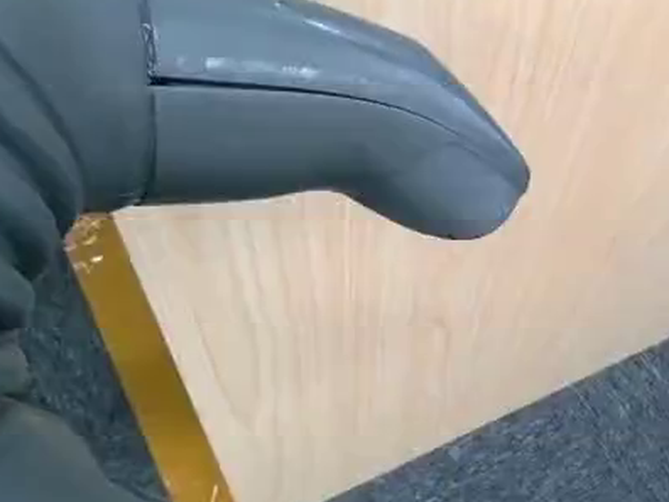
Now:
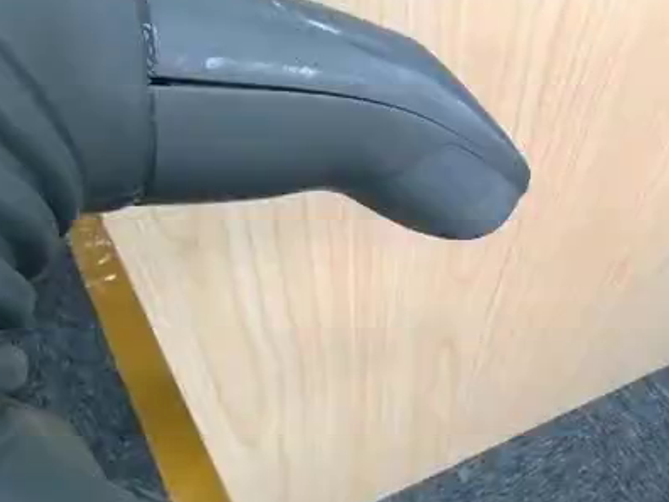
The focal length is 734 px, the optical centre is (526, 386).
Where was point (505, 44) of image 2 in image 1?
[499, 17]
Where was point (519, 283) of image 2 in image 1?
[511, 259]
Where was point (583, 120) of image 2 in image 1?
[575, 95]
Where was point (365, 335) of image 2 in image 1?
[359, 311]
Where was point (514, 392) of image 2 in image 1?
[505, 370]
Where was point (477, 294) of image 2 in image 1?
[469, 270]
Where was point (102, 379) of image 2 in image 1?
[91, 361]
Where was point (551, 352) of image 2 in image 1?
[542, 329]
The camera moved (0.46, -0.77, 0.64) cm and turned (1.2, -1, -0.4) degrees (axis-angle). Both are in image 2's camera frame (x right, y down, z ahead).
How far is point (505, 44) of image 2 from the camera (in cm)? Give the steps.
In image 1: (499, 17)
Lens distortion: small
Without the rotation = (499, 17) rotated by (-1.2, 1, 0.4) degrees = (515, 36)
Parallax in x = 515 - 505 = 10 px
Pixels from centre = 515 - 526 = -11 px
Depth = (focal length * move right - pixels from centre * move ahead) / parallax = (734 * 0.46 - (-11) * 0.64) / 10 = (337.64 - (-7.04)) / 10 = 344.68 / 10 = 34.5 cm
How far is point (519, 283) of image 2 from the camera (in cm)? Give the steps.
In image 1: (511, 259)
Lens distortion: small
Without the rotation = (511, 259) rotated by (-1.2, 1, 0.4) degrees = (525, 275)
Parallax in y = 275 - 283 = -8 px, too small to triangulate
Depth by eye: about 57.5 cm
